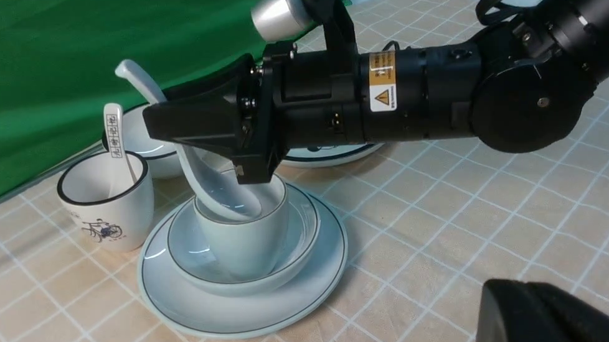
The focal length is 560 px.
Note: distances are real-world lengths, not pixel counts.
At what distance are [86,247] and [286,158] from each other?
0.208 meters

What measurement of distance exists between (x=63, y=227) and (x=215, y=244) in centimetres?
21.0

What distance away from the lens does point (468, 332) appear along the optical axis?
0.424 meters

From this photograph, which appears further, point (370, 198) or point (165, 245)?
point (370, 198)

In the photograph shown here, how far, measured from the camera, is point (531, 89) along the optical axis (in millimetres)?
315

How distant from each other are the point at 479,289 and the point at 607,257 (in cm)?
11.6

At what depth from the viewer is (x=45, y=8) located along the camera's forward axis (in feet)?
1.916

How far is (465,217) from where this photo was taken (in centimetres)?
52.2

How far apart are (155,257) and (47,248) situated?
0.122 metres

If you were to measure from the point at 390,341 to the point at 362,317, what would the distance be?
3.0 centimetres

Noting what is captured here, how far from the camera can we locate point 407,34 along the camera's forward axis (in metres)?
0.836

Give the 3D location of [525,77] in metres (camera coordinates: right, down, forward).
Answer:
(0.123, -0.052, 0.312)

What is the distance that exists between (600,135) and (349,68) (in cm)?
39.3

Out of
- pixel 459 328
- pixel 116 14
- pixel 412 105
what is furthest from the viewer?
pixel 116 14

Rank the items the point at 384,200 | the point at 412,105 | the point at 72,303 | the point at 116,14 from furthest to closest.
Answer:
the point at 116,14 → the point at 384,200 → the point at 72,303 → the point at 412,105

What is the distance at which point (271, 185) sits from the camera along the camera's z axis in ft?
1.453

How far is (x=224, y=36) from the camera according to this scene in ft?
2.498

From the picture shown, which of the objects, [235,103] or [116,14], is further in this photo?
[116,14]

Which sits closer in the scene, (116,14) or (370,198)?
(370,198)

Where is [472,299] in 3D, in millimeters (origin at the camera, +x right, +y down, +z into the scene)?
(134, 103, 448)

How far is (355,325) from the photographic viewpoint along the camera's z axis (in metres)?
0.438

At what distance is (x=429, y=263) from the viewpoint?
481mm

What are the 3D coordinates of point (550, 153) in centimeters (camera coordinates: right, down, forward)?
(25.8, -1.9, 58.7)
